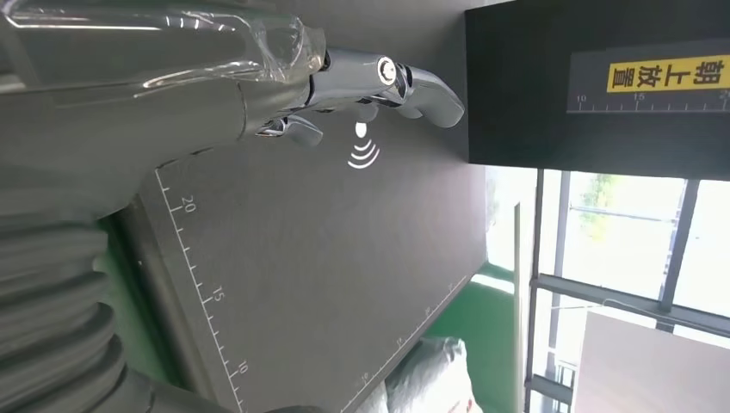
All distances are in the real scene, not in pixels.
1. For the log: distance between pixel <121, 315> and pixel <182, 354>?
1.4 inches
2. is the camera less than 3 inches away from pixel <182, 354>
No
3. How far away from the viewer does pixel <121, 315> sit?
Its depth is about 6.7 inches.
